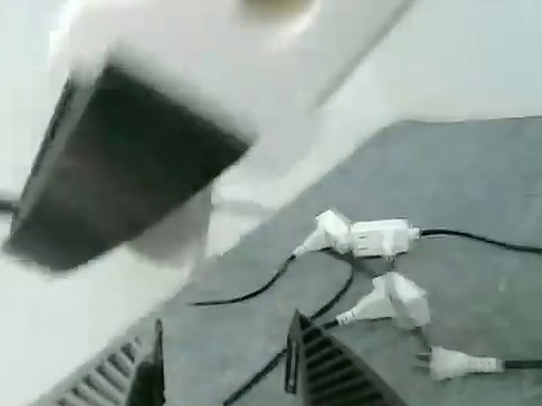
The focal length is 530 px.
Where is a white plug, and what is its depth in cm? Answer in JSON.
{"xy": [395, 297], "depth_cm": 41.4}
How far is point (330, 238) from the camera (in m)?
0.56
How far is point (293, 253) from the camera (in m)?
0.59
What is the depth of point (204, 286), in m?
0.60
